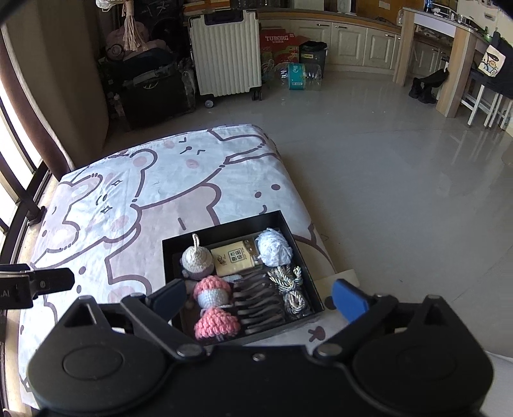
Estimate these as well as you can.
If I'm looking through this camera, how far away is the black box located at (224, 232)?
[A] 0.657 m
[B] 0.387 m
[B]

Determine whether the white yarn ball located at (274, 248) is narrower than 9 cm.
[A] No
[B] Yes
[B]

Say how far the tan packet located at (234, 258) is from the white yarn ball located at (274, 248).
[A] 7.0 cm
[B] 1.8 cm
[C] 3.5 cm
[A]

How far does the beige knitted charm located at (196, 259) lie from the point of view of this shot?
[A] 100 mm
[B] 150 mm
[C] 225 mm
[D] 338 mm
[D]

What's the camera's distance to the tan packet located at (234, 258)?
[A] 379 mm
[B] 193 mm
[A]

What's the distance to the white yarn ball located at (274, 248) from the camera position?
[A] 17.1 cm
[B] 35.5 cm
[B]

